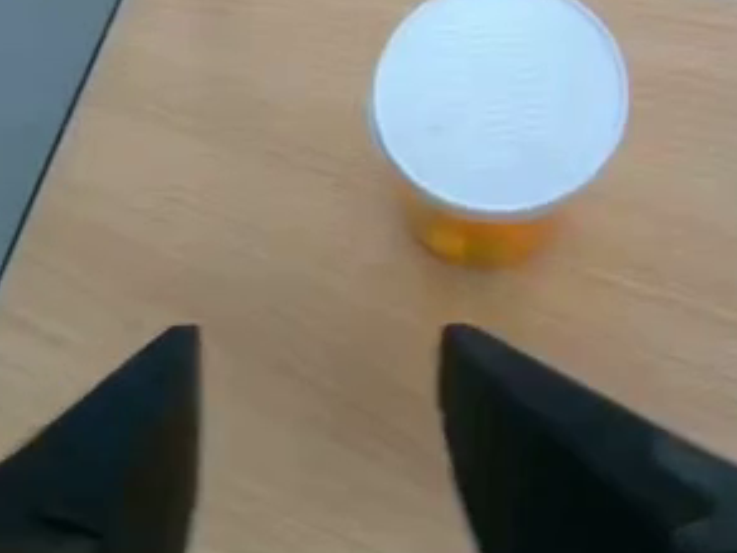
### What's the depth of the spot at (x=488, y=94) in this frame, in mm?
150 millimetres

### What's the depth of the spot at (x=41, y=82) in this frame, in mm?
282 millimetres

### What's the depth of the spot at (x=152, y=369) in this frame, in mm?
89 millimetres

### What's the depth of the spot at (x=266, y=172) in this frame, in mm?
220 millimetres

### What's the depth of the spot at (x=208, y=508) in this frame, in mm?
205 millimetres

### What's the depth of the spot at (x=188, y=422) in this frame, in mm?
91 millimetres

